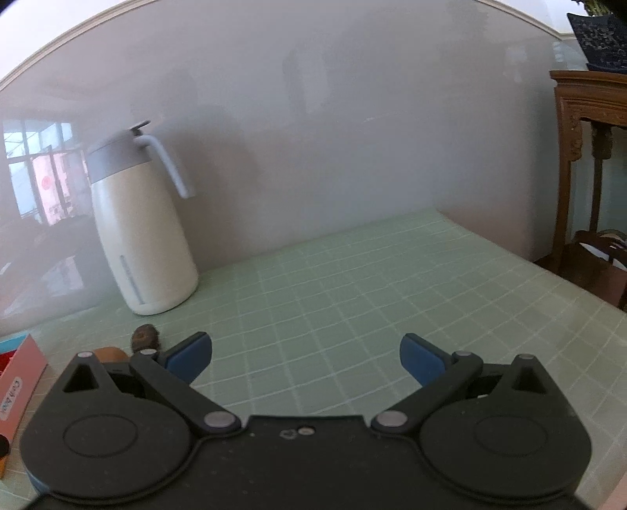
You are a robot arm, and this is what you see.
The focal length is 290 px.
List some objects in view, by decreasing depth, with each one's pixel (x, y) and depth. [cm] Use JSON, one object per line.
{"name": "white thermos jug", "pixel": [140, 232], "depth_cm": 34.2}
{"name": "small dark brown object", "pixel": [146, 336], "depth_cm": 29.7}
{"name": "round orange-brown object", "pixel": [109, 354], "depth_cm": 24.3}

